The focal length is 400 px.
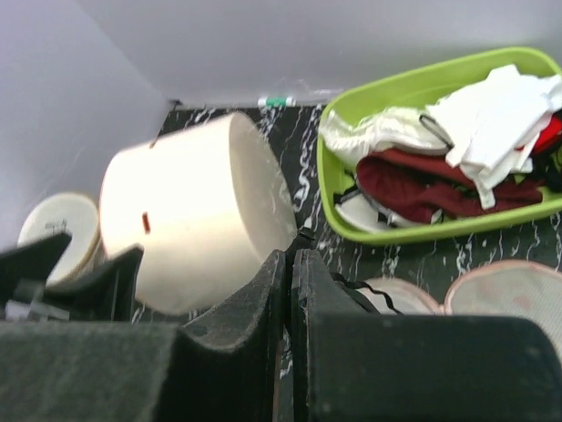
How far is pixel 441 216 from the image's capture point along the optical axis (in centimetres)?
51.6

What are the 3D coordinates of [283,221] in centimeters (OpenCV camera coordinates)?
(0.5, 1.4, 55.4)

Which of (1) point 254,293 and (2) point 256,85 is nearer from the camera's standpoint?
(1) point 254,293

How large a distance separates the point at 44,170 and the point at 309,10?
541 millimetres

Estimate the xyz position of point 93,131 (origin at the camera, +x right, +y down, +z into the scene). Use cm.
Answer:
(-37.0, -15.7, 81.2)

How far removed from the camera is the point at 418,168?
52.4 centimetres

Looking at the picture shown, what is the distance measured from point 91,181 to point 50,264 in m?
0.46

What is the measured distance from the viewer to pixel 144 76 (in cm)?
90.0

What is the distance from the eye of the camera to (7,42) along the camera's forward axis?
2.190ft

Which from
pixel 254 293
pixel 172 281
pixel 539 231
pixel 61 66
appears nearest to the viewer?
pixel 254 293

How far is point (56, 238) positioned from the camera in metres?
0.41

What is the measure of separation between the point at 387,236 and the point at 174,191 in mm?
265

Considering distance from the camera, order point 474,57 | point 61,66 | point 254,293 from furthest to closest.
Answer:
point 61,66 → point 474,57 → point 254,293

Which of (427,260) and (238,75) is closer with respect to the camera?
(427,260)

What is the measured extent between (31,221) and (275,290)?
736mm

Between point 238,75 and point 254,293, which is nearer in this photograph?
point 254,293

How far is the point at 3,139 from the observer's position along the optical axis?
67.9 centimetres

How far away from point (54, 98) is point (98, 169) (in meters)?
0.15

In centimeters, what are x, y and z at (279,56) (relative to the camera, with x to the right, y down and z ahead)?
(-0.2, -28.4, 72.6)

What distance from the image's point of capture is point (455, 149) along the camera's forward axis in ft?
1.73

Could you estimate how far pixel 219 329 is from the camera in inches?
2.95

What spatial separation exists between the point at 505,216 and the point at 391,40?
1.125 feet

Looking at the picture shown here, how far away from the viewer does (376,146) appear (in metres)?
0.56
